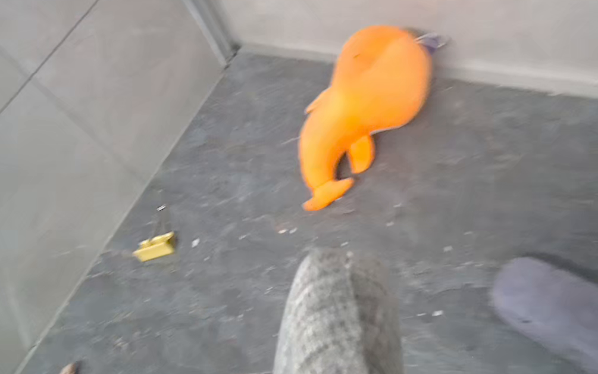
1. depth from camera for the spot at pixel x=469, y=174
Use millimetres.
The distance from the camera to the spot at pixel x=469, y=174 is 455 millimetres.
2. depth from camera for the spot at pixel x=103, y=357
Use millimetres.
The distance from the camera to the spot at pixel x=103, y=357 is 512 millimetres.
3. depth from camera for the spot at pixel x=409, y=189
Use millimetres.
The distance from the camera to the spot at pixel x=409, y=189 is 474 millimetres.
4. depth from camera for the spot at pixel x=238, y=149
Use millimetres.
The distance from the camera to the spot at pixel x=238, y=149 is 626 millimetres.
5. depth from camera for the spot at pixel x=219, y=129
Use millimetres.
The distance from the camera to the spot at pixel x=219, y=129 is 667 millimetres.
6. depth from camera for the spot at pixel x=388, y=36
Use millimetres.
The distance from the camera to the spot at pixel x=388, y=36 is 486 millimetres.
